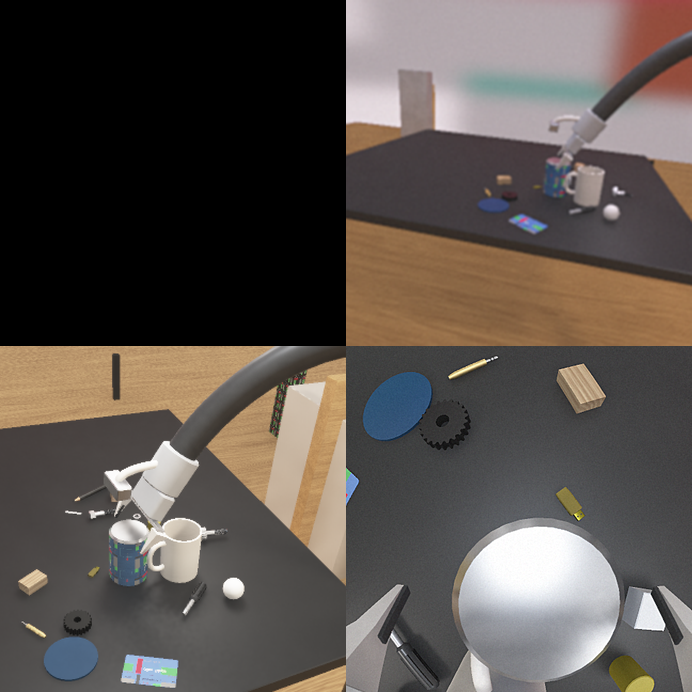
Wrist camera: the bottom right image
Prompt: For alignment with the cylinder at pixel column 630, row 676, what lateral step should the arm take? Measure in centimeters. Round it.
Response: Right 8cm.

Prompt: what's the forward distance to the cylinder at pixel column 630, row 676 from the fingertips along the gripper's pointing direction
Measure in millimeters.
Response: Roughly 8mm.

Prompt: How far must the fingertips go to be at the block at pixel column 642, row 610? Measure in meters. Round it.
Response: Roughly 0.12m.

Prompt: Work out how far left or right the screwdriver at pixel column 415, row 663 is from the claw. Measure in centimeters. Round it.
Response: Left 11cm.

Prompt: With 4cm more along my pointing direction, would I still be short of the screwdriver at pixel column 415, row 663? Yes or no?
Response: No.

